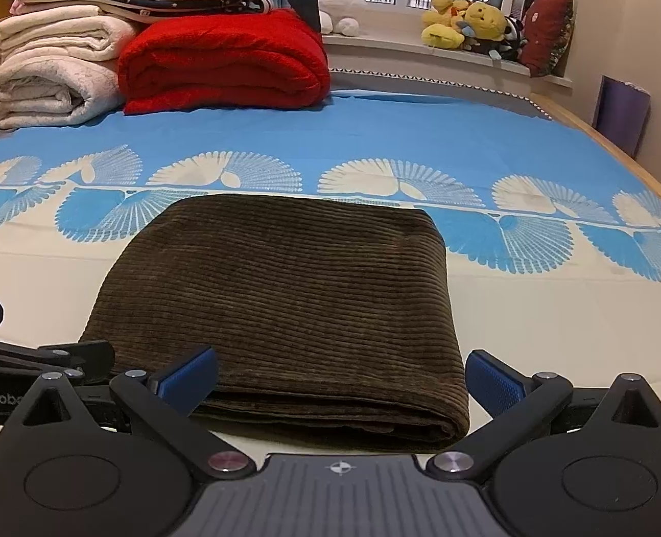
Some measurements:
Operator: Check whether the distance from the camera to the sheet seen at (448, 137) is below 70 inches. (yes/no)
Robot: yes
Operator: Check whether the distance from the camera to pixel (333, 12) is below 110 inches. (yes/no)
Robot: yes
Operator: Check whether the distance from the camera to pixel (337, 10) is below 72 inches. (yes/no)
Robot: yes
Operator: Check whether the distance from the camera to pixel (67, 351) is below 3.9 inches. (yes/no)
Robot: no
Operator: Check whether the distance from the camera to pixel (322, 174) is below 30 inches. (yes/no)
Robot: yes
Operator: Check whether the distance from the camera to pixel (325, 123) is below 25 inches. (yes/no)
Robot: no
